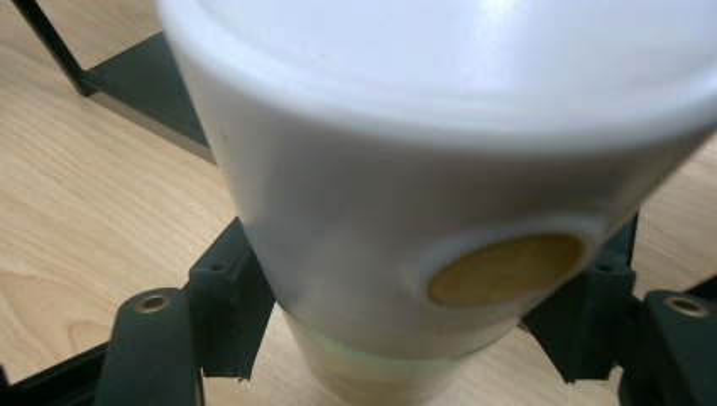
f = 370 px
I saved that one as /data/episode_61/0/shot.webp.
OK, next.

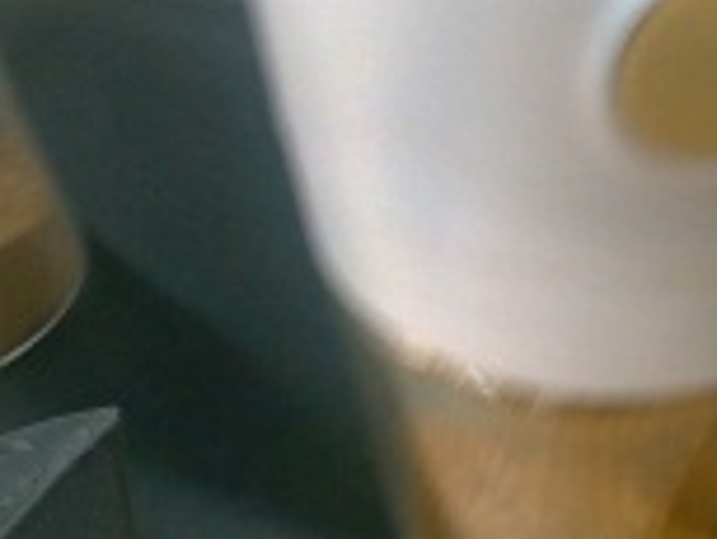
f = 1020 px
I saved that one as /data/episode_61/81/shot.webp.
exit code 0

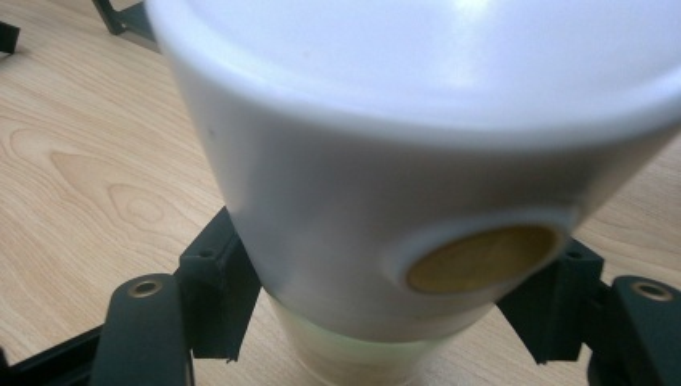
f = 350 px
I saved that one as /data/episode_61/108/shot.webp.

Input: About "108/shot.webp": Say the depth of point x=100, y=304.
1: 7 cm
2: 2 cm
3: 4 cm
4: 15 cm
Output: 4: 15 cm
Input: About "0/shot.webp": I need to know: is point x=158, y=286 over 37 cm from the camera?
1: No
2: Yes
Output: 1: No
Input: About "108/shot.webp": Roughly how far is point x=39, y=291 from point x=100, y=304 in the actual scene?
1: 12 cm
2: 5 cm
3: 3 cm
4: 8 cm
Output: 3: 3 cm
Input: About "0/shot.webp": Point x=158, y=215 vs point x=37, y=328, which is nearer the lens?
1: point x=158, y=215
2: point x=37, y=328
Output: 2: point x=37, y=328
